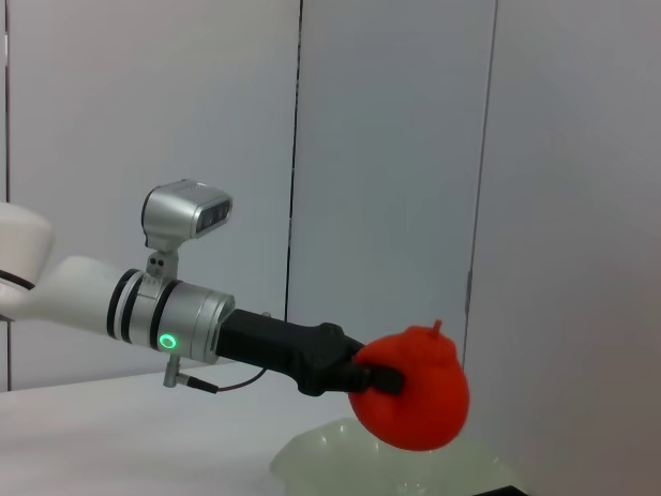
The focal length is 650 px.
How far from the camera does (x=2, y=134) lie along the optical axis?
31.86 inches

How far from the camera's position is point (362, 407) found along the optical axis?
0.53 m

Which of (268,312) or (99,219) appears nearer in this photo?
(99,219)

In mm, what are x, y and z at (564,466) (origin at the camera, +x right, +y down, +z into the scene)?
(220, 207, 616)

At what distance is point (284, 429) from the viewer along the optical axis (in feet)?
2.57

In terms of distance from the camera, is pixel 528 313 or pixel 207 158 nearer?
pixel 528 313

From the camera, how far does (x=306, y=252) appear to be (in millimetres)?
999

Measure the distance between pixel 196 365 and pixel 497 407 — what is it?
1.601ft

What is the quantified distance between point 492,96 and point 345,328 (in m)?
0.39

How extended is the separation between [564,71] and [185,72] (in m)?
0.53

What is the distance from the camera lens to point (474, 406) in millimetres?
713

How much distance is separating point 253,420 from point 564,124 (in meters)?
0.49

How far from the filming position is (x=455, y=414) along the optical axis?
501mm

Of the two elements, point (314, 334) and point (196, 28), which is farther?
point (196, 28)

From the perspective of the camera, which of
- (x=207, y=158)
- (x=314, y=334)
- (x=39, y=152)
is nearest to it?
(x=314, y=334)

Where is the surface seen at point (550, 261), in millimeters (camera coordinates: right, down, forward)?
(209, 13, 619)

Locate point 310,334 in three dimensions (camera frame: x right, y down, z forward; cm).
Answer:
(-1.7, 7.2, 53.8)

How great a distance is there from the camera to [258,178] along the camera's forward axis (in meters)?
0.99

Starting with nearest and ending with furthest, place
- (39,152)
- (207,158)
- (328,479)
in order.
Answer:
(328,479) → (39,152) → (207,158)

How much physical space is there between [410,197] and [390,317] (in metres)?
0.16

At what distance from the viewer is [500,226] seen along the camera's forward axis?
67.1 cm

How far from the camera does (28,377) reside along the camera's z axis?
2.870 feet

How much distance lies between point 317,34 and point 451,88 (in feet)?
1.00
